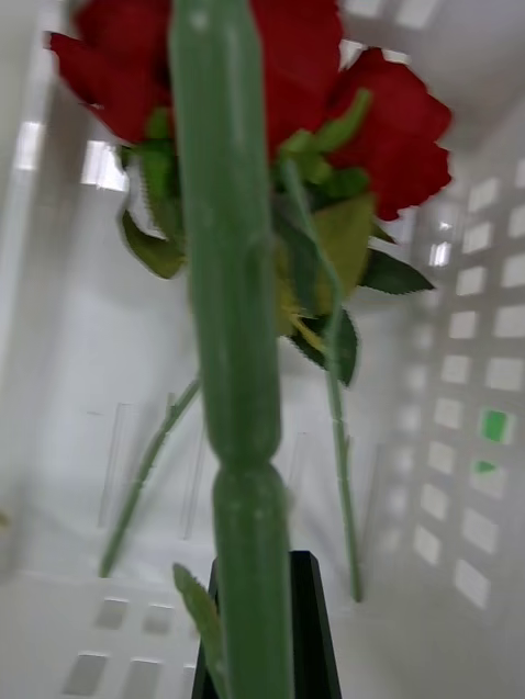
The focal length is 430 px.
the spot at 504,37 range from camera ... 21 cm
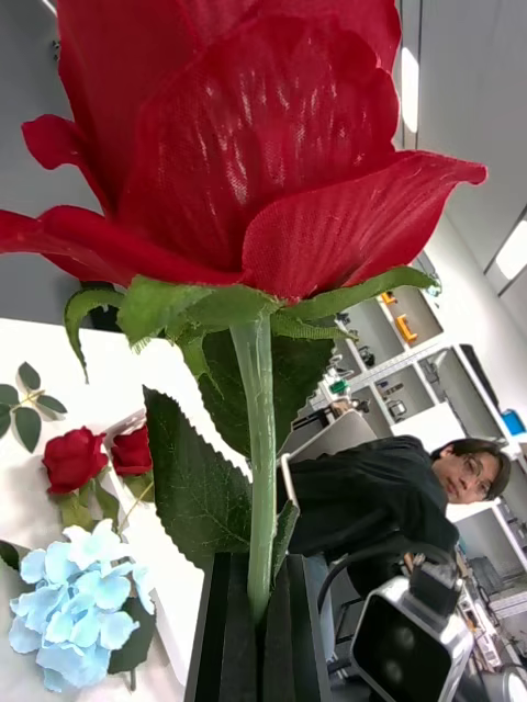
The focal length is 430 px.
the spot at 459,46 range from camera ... 374 cm
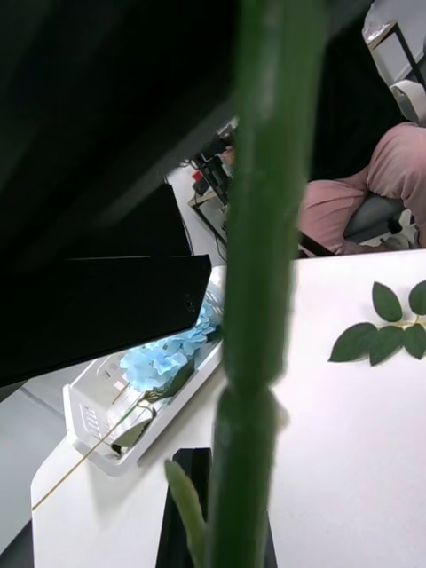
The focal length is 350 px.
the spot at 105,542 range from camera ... 50 cm
